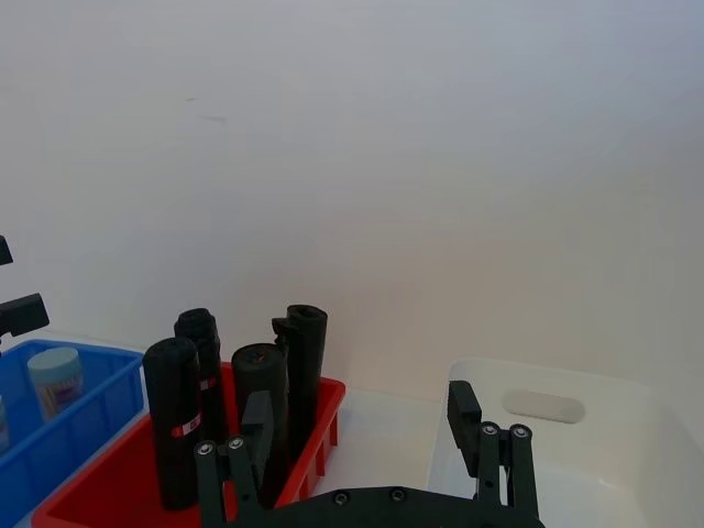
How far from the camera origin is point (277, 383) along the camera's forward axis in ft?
1.160

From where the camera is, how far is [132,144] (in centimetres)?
58.0

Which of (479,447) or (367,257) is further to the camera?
(367,257)

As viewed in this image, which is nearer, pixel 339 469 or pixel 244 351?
pixel 244 351

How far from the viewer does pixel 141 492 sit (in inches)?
16.18

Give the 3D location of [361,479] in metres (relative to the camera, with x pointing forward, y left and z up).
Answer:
(0.453, -0.012, -0.225)

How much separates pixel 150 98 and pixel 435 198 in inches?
15.08

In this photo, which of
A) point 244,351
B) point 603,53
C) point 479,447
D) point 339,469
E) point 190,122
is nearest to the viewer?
point 479,447

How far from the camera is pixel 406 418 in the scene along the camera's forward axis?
54.9 cm

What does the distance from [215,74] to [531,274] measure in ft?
1.439

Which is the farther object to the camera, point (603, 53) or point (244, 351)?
point (603, 53)

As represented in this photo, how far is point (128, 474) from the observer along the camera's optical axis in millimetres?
397

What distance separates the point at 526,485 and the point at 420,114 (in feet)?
1.337

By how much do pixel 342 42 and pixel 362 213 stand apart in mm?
189

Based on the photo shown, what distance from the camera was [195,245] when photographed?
606 millimetres

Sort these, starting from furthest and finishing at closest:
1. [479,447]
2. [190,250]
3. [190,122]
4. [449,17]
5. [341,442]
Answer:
[190,250]
[190,122]
[341,442]
[449,17]
[479,447]

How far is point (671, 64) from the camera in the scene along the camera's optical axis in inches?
15.10

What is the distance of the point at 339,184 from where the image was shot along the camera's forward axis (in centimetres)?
51.7

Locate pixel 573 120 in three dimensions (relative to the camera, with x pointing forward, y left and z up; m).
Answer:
(0.421, -0.219, 0.141)

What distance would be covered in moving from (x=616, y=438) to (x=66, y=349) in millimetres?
615

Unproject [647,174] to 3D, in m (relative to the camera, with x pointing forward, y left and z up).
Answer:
(0.416, -0.288, 0.088)

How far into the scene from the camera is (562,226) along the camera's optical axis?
45.7 centimetres

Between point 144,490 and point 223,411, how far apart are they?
0.101 meters
